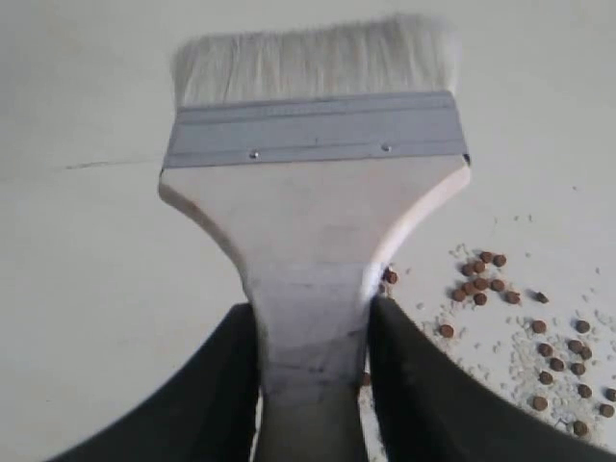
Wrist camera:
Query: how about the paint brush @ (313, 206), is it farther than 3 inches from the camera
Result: yes
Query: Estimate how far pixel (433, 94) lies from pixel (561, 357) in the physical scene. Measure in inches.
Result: 9.2
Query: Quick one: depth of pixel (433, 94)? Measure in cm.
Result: 12.7
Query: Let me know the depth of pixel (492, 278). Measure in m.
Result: 0.298
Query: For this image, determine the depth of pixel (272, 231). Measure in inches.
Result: 4.4
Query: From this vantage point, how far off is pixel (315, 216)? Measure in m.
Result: 0.112
